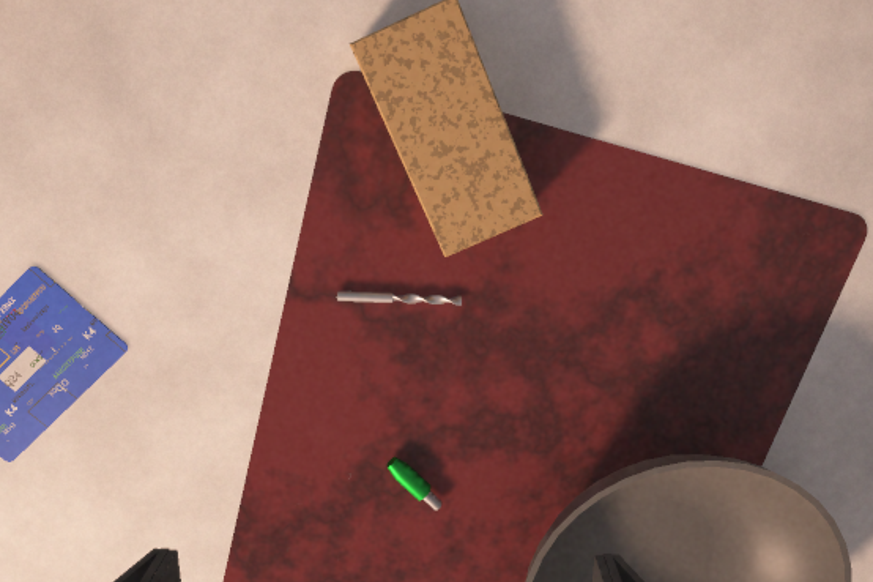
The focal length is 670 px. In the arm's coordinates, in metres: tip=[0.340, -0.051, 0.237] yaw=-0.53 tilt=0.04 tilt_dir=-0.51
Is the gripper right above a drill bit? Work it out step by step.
Drill bit: at (393, 298)
Spot straight below the gripper: (400, 311)
Offset right in the picture: about -0.003 m
Offset up in the picture: about 0.007 m
Picture right, in the arm's axes = (cos(yaw), sin(yaw)) = (cos(-0.53), sin(-0.53)) = (0.863, -0.506)
Picture up, in the arm's axes = (-sin(yaw), cos(yaw)) = (0.506, 0.863)
Move = offset right * picture right + offset up * picture up = -0.003 * (0.863, -0.506) + 0.007 * (0.506, 0.863) = (0.001, 0.008) m
Target = tip + move = (0.340, -0.051) + (0.001, 0.008) = (0.341, -0.043) m
Distance to move = sqrt(0.001^2 + 0.008^2) = 0.008 m
Lined up (within 0.02 m)? 0.008 < 0.02, so yes
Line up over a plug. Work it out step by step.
Plug: at (413, 483)
Spot straight below the gripper: (400, 311)
Offset right in the picture: about 0.006 m
Offset up in the picture: about -0.084 m
Picture right, in the arm's axes = (cos(yaw), sin(yaw)) = (cos(-0.53), sin(-0.53)) = (0.863, -0.506)
Picture up, in the arm's axes = (-sin(yaw), cos(yaw)) = (0.506, 0.863)
Move = offset right * picture right + offset up * picture up = 0.006 * (0.863, -0.506) + (-0.084) * (0.506, 0.863) = (-0.037, -0.076) m
Target = tip + move = (0.340, -0.051) + (-0.037, -0.076) = (0.303, -0.127) m
Distance to move = sqrt((-0.037)^2 + (-0.076)^2) = 0.085 m
Lined up before moving (within 0.02 m)? 0.085 >= 0.02, so no
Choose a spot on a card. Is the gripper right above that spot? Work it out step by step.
Card: at (24, 365)
Spot straight below the gripper: (400, 311)
Offset right in the picture: about -0.170 m
Offset up in the picture: about -0.026 m
Picture right, in the arm's axes = (cos(yaw), sin(yaw)) = (cos(-0.53), sin(-0.53)) = (0.863, -0.506)
Picture up, in the arm's axes = (-sin(yaw), cos(yaw)) = (0.506, 0.863)
Move = offset right * picture right + offset up * picture up = -0.170 * (0.863, -0.506) + (-0.026) * (0.506, 0.863) = (-0.160, 0.064) m
Target = tip + move = (0.340, -0.051) + (-0.160, 0.064) = (0.180, 0.013) m
Distance to move = sqrt((-0.160)^2 + 0.064^2) = 0.172 m
Lined up (within 0.02 m)? 0.172 >= 0.02, so no
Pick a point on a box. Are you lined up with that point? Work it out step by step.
Box: at (448, 125)
Spot straight below the gripper: (400, 311)
Offset right in the picture: about 0.020 m
Offset up in the picture: about 0.083 m
Picture right, in the arm's axes = (cos(yaw), sin(yaw)) = (cos(-0.53), sin(-0.53)) = (0.863, -0.506)
Picture up, in the arm's axes = (-sin(yaw), cos(yaw)) = (0.506, 0.863)
Move = offset right * picture right + offset up * picture up = 0.020 * (0.863, -0.506) + 0.083 * (0.506, 0.863) = (0.059, 0.062) m
Target = tip + move = (0.340, -0.051) + (0.059, 0.062) = (0.399, 0.011) m
Distance to move = sqrt(0.059^2 + 0.062^2) = 0.086 m
Lined up (within 0.02 m)? 0.086 >= 0.02, so no
